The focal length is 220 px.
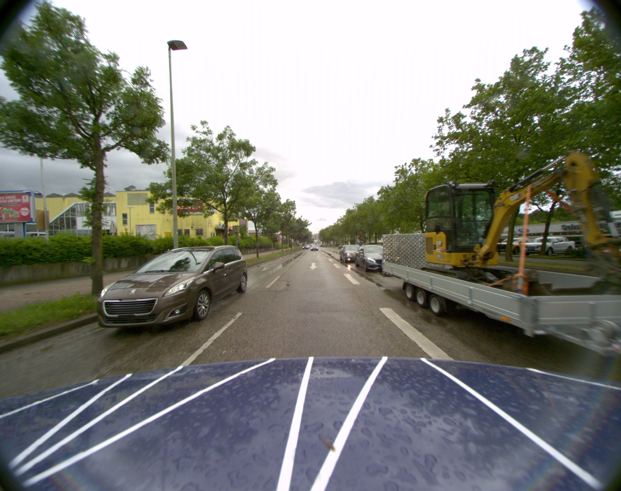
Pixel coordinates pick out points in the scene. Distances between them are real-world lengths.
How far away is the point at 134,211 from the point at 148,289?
47.2m

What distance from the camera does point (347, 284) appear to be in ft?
28.9

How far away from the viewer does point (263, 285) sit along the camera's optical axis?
369 inches

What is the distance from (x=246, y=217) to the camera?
2164 cm

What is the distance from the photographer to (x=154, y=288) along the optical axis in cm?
417

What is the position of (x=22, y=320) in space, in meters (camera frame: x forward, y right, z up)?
(4.47, -5.92, -1.48)

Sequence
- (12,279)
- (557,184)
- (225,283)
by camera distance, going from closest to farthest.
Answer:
(557,184), (225,283), (12,279)

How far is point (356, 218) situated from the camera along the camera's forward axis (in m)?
47.9

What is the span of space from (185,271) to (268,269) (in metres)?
9.20

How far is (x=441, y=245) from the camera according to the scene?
4966mm

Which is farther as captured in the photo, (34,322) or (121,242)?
(121,242)

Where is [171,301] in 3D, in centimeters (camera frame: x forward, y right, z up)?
(411, -263, -102)

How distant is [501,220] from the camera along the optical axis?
3820 mm

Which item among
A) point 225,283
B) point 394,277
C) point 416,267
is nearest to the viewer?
point 225,283

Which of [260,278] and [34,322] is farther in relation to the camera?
[260,278]

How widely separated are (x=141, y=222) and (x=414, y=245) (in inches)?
1892

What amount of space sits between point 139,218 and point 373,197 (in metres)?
45.3

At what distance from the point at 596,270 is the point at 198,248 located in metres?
24.0

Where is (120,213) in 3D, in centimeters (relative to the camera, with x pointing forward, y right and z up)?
(4024, -3521, 624)

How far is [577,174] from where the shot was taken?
9.23ft

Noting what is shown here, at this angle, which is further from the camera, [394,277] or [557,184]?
[394,277]

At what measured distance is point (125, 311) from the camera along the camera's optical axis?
377 centimetres

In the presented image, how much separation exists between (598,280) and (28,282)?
16.2 meters
